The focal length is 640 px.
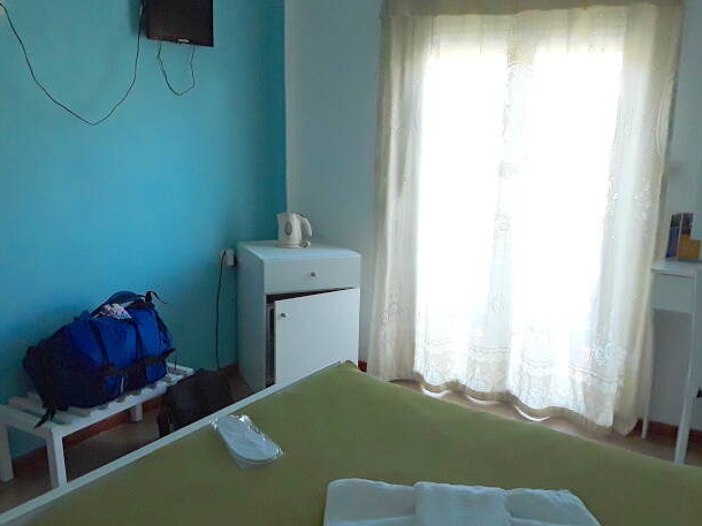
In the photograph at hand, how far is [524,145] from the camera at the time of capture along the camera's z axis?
118 inches

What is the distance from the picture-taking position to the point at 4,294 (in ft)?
7.81

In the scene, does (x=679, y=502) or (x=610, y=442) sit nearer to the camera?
(x=679, y=502)

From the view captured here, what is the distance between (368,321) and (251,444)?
6.62 feet

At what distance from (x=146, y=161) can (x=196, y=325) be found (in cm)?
87

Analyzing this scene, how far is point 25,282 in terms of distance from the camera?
2.45 meters

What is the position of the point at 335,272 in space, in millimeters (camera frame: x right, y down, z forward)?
(-79, 48, 3230)

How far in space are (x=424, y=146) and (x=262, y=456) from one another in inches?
80.3

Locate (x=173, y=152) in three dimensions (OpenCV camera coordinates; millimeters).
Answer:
(-838, -518, 3018)

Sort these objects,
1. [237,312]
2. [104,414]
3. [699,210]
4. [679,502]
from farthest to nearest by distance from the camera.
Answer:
[237,312] → [699,210] → [104,414] → [679,502]

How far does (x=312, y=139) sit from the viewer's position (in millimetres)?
3580

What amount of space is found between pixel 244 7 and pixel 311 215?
3.71 ft

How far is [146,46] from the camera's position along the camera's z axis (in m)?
2.82

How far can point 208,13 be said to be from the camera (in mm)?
2993

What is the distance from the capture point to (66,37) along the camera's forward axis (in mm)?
2493

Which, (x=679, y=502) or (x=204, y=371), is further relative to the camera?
(x=204, y=371)

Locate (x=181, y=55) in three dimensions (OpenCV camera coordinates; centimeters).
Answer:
(-79, -96, 299)

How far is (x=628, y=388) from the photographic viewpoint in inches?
115

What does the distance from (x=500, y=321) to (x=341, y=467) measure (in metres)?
1.74

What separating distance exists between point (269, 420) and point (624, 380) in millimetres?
1842

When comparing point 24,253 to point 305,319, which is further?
point 305,319

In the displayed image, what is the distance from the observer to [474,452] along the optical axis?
65.9 inches

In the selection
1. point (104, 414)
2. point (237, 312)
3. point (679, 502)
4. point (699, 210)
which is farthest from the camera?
point (237, 312)
